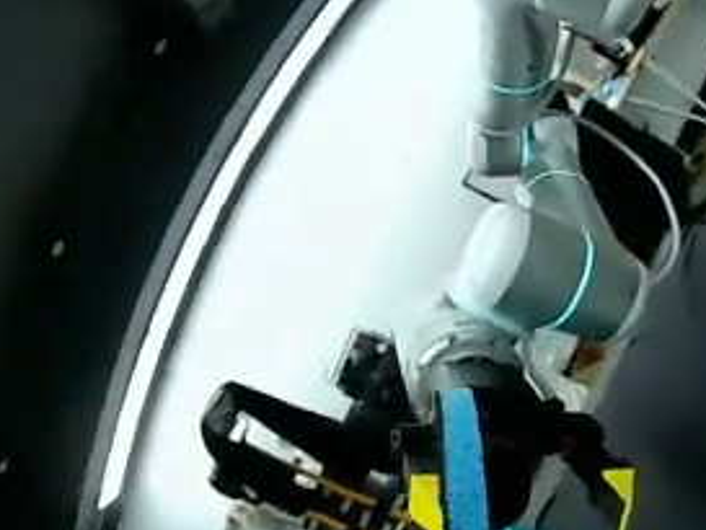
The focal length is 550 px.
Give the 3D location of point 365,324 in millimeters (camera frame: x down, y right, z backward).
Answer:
(355, 77, -3275)

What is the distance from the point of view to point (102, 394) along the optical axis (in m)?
3.10

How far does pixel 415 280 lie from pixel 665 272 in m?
2.30

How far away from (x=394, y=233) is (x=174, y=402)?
1.80 m

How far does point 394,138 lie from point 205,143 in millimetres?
1135

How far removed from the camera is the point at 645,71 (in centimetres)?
292.0

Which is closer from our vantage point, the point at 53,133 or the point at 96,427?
the point at 53,133

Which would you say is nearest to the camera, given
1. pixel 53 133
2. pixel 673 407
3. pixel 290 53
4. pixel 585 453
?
pixel 585 453

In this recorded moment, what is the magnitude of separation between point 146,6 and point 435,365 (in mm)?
3119

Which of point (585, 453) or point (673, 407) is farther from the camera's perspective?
point (673, 407)

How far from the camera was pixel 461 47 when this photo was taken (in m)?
3.33

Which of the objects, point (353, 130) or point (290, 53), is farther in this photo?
point (353, 130)

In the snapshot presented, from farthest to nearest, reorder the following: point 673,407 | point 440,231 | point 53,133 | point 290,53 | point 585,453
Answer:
1. point 440,231
2. point 290,53
3. point 53,133
4. point 673,407
5. point 585,453

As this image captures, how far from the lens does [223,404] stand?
250.2 cm

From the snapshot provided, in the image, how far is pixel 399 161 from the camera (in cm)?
332.2

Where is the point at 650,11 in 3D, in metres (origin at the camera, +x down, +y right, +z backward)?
(-1.704, 1.694, -2.815)

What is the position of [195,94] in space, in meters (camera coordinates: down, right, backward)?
(-1.049, -0.985, -3.124)

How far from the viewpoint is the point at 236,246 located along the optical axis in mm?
3437

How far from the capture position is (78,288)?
10.312ft

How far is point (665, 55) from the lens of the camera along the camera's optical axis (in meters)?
3.18

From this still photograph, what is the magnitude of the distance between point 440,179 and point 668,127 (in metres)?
1.52

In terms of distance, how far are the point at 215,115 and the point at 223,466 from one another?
193.9cm

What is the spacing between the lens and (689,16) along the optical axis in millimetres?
3181
